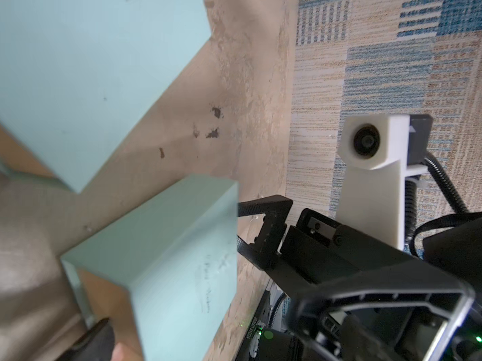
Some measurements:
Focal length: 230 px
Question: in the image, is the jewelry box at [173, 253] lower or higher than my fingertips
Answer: Higher

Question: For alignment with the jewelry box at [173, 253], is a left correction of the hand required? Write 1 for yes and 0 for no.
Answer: 1

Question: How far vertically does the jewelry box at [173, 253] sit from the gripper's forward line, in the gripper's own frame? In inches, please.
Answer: Up 1.1 inches

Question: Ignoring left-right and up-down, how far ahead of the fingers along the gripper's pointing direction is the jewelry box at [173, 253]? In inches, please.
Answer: 0.4 inches

